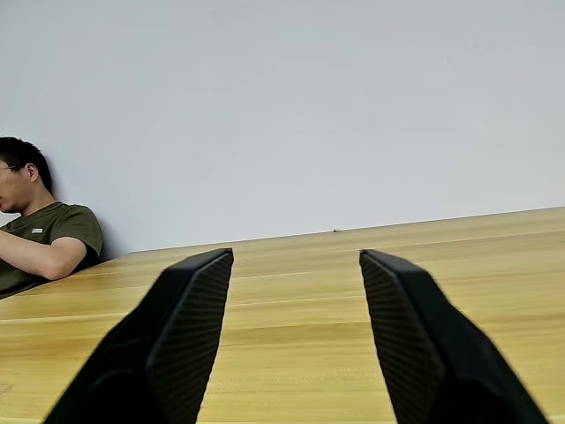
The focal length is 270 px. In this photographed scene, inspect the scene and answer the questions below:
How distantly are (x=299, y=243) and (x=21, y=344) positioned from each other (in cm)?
50.6

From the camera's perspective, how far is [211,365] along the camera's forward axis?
0.271ft

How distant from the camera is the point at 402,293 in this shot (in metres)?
0.066

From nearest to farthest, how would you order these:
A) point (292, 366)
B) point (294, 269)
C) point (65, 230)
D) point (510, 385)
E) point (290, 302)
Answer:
point (510, 385) < point (292, 366) < point (290, 302) < point (294, 269) < point (65, 230)

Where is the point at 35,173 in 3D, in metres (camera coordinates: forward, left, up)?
(0.837, 0.792, 0.178)

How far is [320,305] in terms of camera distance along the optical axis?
343 mm

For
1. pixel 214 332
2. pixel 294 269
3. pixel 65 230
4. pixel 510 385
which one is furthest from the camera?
pixel 65 230

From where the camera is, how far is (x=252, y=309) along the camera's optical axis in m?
0.352

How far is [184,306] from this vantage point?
6.3 centimetres

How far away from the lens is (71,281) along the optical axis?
622 mm

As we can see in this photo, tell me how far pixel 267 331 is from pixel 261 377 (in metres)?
0.070

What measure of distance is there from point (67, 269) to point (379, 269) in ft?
2.798

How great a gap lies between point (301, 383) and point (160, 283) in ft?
0.628

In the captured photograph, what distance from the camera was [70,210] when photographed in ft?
2.738

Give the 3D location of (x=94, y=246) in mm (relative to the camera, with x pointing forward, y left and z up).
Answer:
(777, 557, -49)

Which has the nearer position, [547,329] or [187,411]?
[187,411]

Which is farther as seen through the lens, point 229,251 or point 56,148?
point 56,148

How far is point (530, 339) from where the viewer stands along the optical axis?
0.771 ft

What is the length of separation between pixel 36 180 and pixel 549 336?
1.217m

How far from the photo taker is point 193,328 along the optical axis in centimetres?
6.8

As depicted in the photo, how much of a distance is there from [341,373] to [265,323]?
115mm

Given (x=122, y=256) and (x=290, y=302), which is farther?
(x=122, y=256)

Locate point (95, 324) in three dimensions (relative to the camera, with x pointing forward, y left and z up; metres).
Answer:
(0.365, 0.261, -0.129)
